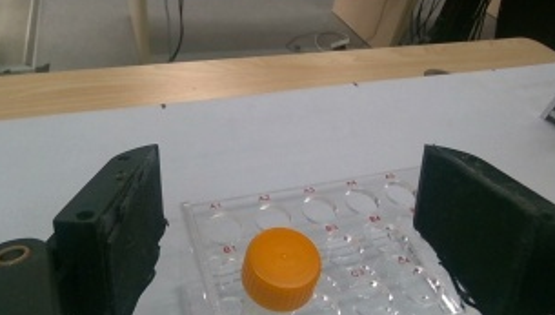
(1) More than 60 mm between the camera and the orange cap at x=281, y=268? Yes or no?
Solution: Yes
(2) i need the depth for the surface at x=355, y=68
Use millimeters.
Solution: The surface at x=355, y=68 sits about 493 mm away.
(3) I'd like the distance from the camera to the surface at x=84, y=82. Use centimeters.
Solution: Close to 38.2 cm.
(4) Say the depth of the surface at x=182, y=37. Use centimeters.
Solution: Somewhere near 188.7 cm.
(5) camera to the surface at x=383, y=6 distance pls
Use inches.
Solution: Somewhere near 77.1 in.
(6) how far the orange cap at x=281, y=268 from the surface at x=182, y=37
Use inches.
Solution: Best guess: 76.4 in.
